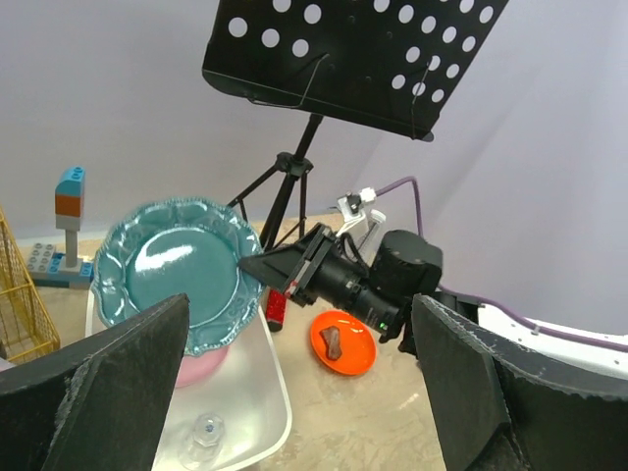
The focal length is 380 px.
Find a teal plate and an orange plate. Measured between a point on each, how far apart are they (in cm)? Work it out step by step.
Teal plate: at (178, 245), depth ≈ 49.8 cm
Orange plate: at (358, 348), depth ≈ 82.2 cm
Gap across the image ≈ 35.2 cm
Depth gap = 82.2 - 49.8 = 32.4 cm
Distance = sqrt(gap across the image^2 + depth gap^2) = sqrt(35.2^2 + 32.4^2) = 47.8 cm
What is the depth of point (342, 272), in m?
0.45
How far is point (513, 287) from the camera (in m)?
0.83
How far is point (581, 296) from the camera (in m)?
0.73
